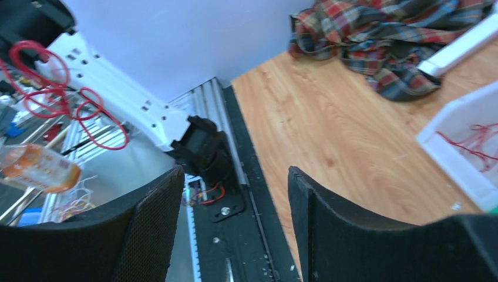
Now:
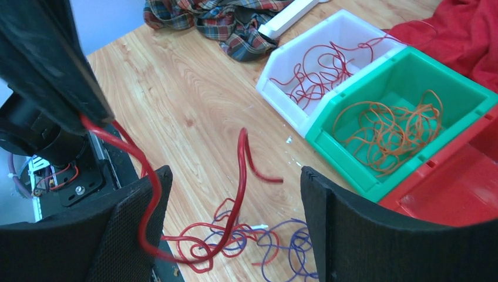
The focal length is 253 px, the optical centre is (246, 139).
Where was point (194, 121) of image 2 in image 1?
[335, 161]
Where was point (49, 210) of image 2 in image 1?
[199, 221]
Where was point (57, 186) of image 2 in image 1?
[206, 201]
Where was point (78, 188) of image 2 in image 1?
[224, 209]
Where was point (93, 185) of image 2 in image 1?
[235, 208]
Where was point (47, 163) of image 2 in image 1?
[198, 177]
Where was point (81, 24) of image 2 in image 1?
[231, 53]
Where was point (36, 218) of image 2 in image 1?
[189, 225]
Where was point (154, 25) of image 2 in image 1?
[296, 55]
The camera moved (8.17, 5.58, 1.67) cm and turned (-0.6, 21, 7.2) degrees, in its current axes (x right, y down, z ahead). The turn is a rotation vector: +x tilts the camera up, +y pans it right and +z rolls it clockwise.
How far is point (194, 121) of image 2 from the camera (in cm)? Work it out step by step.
Match in image 1: (335, 161)
Lens distortion: small
Without the rotation = (335, 161) rotated by (0.6, -21, -7.2) degrees = (241, 152)
Disparity in x = 241 - 194 = 47 px
Pixels from centre = 241 - 246 = -5 px
Depth = (focal length * move right - pixels from centre * move ahead) / disparity = (253 * 8.17 - (-5) * 1.67) / 47 = (2067.01 - (-8.35)) / 47 = 2075.36 / 47 = 44.2 cm
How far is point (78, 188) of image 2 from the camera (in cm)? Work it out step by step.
Match in image 1: (224, 209)
Lens distortion: small
Without the rotation = (224, 209) rotated by (0.6, -21, -7.2) degrees = (134, 222)
Disparity in x = 134 - 78 = 56 px
Pixels from centre = 134 - 246 = -112 px
Depth = (focal length * move right - pixels from centre * move ahead) / disparity = (253 * 8.17 - (-112) * 1.67) / 56 = (2067.01 - (-187.04)) / 56 = 2254.05 / 56 = 40.3 cm
